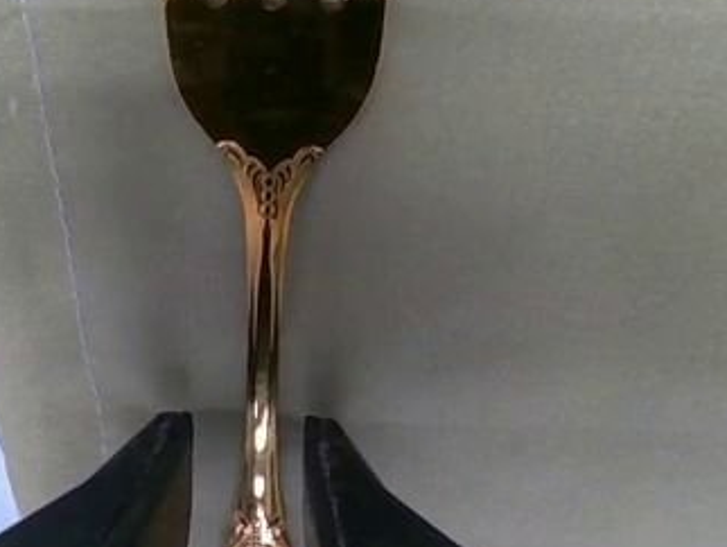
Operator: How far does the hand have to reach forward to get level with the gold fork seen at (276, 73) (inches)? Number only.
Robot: 0.5
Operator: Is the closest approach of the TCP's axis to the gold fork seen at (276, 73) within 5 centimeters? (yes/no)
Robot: no
